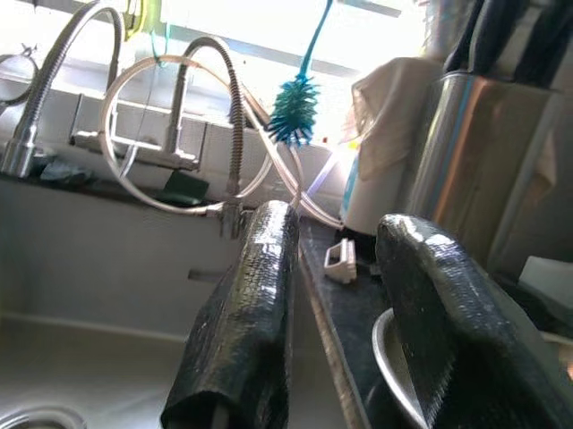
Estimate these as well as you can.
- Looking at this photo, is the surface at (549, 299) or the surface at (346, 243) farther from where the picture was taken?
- The surface at (549, 299).
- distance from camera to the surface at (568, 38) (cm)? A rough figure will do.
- About 35 cm.
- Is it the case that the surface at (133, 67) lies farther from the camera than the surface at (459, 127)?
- Yep.
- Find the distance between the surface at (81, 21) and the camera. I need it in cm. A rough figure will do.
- About 38 cm.
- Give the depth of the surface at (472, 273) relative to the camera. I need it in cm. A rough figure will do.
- About 6 cm.
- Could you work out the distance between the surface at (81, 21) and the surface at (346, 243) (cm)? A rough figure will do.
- About 39 cm.
